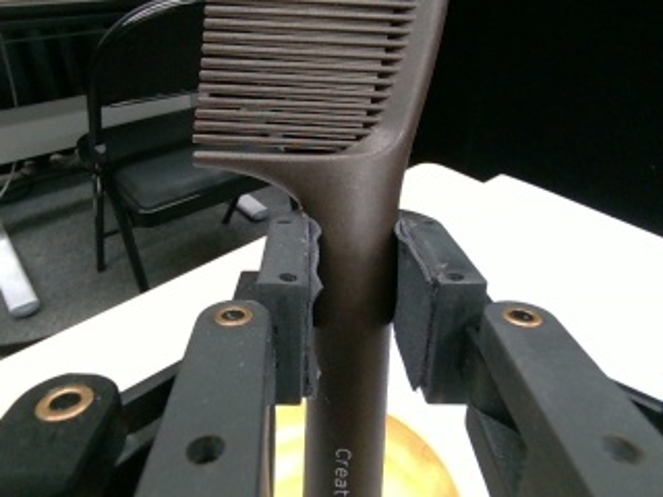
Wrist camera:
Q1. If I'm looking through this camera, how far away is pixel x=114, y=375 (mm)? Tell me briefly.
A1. Pixel x=114, y=375 lies at roughly 299 millimeters from the camera.

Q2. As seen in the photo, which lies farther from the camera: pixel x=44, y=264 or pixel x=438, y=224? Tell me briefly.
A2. Comparing pixel x=44, y=264 with pixel x=438, y=224, the object at greater depth is pixel x=44, y=264.

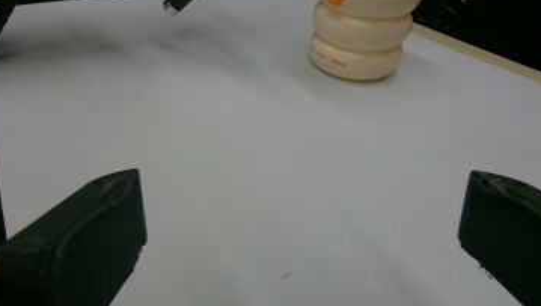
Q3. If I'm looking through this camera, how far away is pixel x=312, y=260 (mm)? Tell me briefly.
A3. Pixel x=312, y=260 lies at roughly 186 millimeters from the camera.

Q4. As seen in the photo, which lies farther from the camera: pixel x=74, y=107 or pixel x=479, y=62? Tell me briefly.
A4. Comparing pixel x=74, y=107 with pixel x=479, y=62, the object at greater depth is pixel x=479, y=62.

